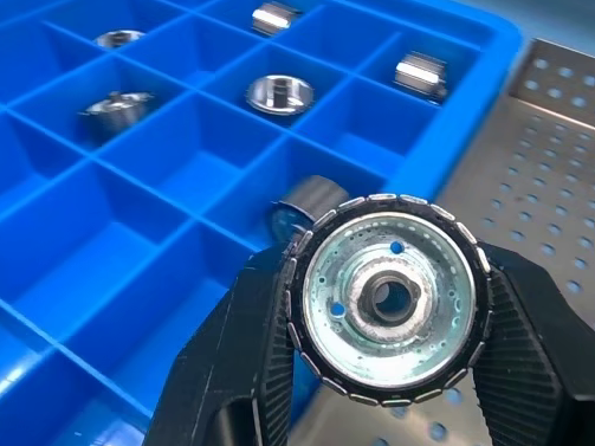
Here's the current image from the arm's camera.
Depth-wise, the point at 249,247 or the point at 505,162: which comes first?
The point at 249,247

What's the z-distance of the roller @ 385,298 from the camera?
8.5 centimetres

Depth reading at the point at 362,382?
8.0 centimetres

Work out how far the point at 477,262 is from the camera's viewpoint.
8.0 centimetres

